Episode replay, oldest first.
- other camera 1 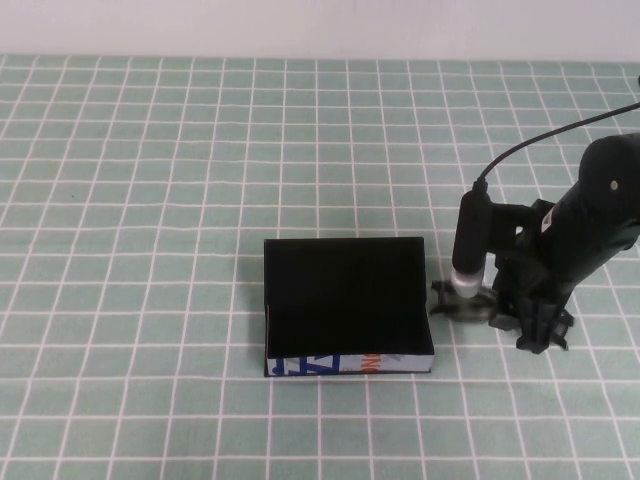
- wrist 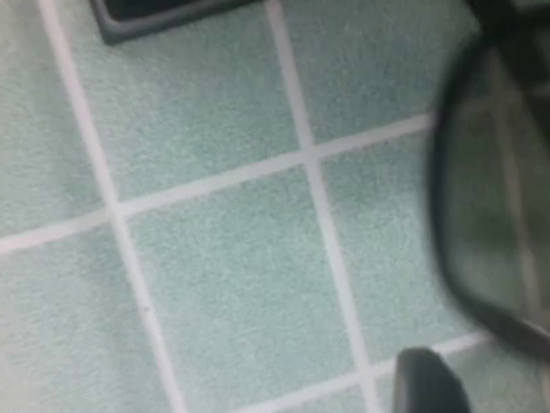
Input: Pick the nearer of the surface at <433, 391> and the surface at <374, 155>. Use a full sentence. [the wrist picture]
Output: Of the surface at <433, 391> and the surface at <374, 155>, the camera is closer to the surface at <433, 391>.
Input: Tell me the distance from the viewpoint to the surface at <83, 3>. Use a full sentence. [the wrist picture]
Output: Relative to the camera, the surface at <83, 3> sits at a depth of 14.6 cm.
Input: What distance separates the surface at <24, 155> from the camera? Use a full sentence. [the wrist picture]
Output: The estimated depth of the surface at <24, 155> from the camera is 14.8 cm.
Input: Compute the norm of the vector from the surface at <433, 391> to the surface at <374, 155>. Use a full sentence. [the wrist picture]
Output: In the real scene, the surface at <433, 391> and the surface at <374, 155> are separated by 7.0 cm, point to point.
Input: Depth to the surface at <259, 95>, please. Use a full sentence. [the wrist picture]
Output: The surface at <259, 95> sits 15.5 cm from the camera.
